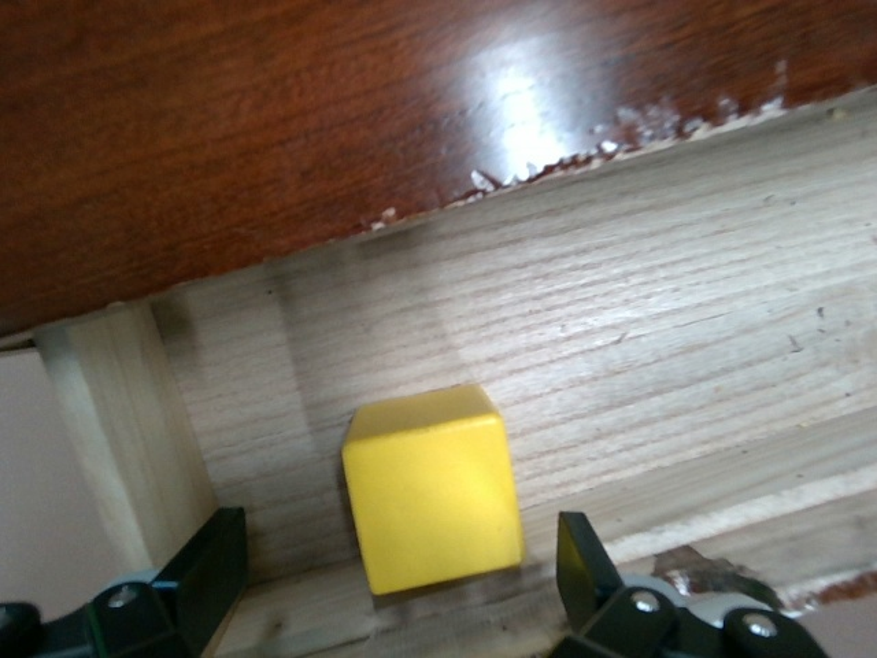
width (the yellow block @ (428, 459)) ... 2 inches
